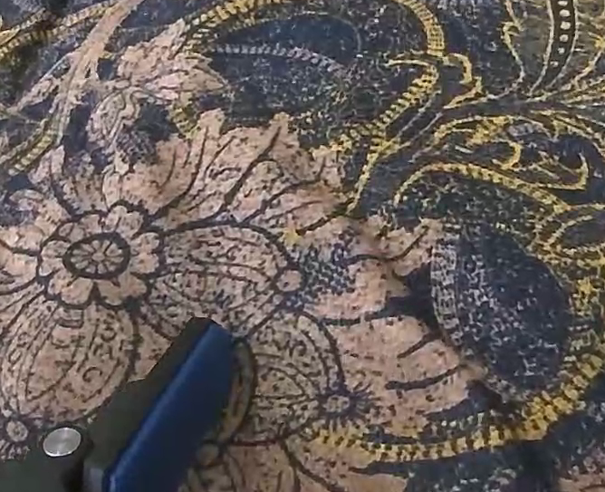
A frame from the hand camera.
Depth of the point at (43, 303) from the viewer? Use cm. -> The point at (43, 303) sits about 12.3 centimeters away.
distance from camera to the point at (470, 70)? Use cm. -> Its depth is about 13.8 centimeters.
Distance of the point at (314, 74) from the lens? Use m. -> About 0.145 meters.
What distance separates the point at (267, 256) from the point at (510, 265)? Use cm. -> roughly 5.1 centimeters
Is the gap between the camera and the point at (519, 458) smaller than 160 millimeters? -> Yes
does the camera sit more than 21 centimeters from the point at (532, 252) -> No
